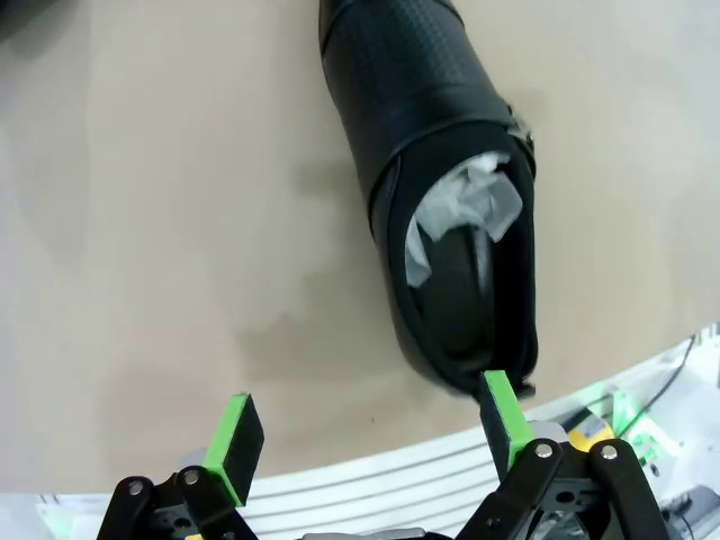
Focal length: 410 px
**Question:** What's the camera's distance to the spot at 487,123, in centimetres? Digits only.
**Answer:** 15.0

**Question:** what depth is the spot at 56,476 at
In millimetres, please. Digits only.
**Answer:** 249

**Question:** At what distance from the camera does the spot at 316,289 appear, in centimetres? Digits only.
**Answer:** 24.6

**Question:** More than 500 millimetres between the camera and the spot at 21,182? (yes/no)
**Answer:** No

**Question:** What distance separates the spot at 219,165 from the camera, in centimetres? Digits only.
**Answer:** 22.6

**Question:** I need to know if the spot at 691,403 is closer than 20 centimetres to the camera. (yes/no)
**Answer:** No

